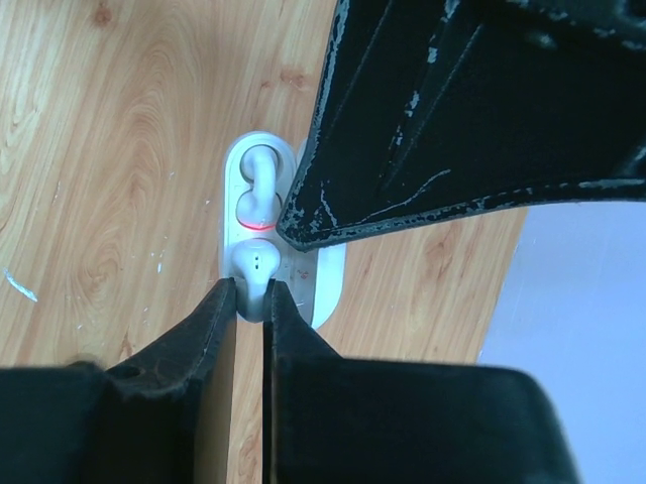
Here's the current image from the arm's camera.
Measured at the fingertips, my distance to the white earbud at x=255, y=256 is 2 centimetres.
